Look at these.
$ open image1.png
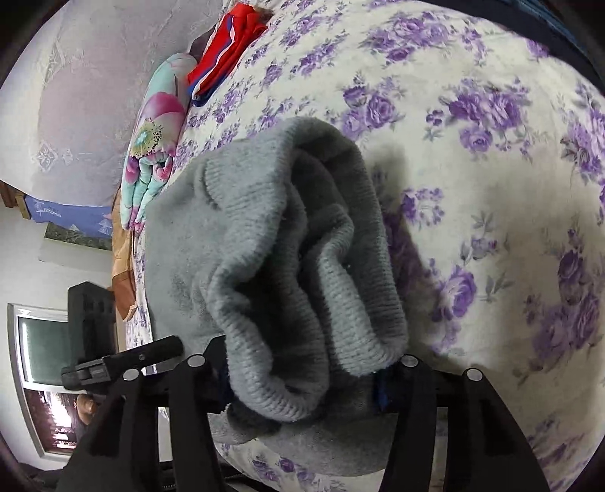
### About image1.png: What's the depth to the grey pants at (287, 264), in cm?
7.9 cm

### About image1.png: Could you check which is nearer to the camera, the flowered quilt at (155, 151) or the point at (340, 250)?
the point at (340, 250)

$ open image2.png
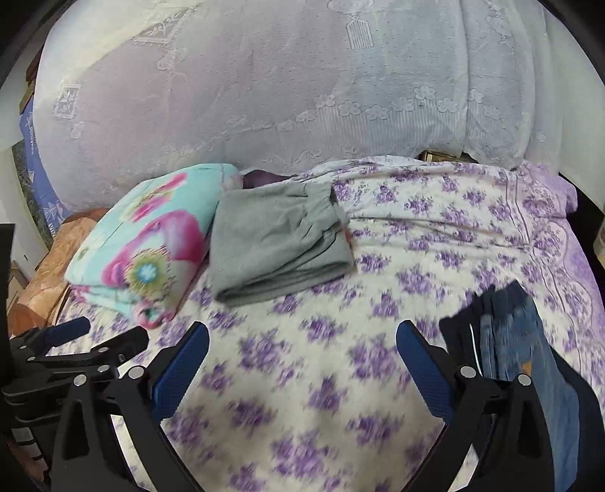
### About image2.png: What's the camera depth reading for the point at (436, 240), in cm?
42.7 cm

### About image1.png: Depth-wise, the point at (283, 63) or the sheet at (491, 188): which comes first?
the sheet at (491, 188)

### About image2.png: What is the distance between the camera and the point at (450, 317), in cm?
30.8 cm

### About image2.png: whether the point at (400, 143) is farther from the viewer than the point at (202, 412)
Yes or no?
yes

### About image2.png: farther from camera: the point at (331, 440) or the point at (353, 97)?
the point at (353, 97)

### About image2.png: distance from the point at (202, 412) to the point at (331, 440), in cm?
17.7 cm

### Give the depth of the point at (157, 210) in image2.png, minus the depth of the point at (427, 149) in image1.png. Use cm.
33.8 cm

